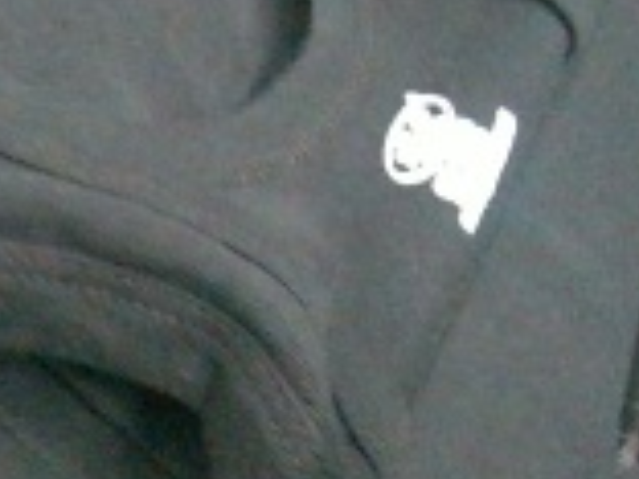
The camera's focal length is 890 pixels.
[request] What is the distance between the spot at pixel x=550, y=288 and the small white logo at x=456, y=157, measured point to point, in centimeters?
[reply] 3.4 centimeters
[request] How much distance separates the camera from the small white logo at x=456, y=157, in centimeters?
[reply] 20.1 centimeters
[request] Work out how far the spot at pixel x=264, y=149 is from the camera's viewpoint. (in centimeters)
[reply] 17.3 centimeters
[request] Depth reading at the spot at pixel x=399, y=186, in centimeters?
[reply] 18.8 centimeters
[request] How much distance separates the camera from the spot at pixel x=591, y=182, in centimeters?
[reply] 22.5 centimeters
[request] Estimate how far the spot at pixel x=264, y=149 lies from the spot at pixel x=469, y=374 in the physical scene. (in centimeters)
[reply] 5.9 centimeters
